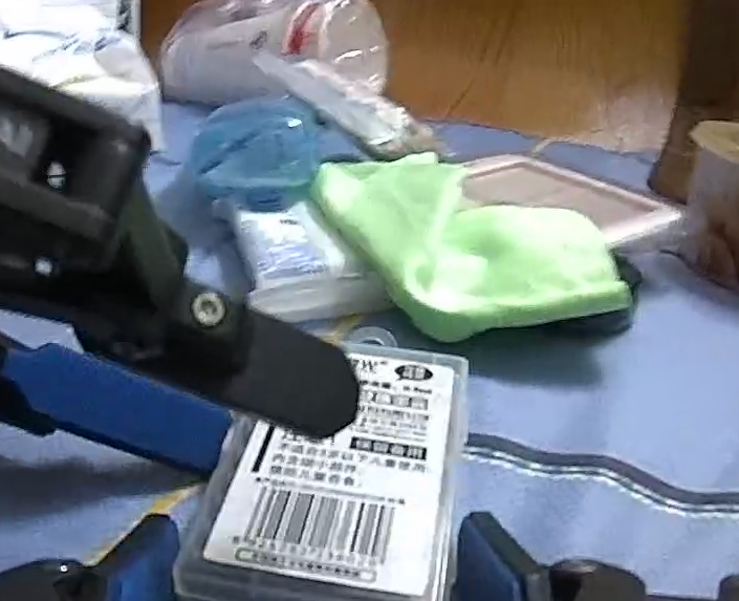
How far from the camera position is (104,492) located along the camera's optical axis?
16.5cm

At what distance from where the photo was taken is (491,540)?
0.120 metres

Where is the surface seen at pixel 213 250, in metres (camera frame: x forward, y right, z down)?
(0.282, -0.057, -0.019)

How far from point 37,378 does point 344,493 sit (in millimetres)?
70

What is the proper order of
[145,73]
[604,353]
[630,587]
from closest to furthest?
1. [630,587]
2. [604,353]
3. [145,73]

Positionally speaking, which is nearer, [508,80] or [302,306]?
[302,306]

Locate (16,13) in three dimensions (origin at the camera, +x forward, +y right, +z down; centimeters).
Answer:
(37.0, -18.8, -15.9)

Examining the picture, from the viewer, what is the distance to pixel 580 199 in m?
0.278

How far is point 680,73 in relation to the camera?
0.476m

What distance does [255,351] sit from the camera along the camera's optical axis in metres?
0.129

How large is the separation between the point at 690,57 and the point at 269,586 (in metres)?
0.457

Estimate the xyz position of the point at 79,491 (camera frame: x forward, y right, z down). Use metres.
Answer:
(0.164, -0.066, 0.043)

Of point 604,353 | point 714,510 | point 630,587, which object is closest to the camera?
point 630,587

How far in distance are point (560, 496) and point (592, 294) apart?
7.1 cm

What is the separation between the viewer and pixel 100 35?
0.391 metres

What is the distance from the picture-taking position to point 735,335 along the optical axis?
0.236m

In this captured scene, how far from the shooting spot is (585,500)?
168 millimetres

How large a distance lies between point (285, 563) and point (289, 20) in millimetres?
408

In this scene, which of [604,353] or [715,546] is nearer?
[715,546]

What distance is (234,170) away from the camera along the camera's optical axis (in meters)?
0.290

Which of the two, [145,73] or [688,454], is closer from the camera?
[688,454]

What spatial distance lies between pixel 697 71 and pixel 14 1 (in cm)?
41.6

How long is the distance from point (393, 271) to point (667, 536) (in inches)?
4.21
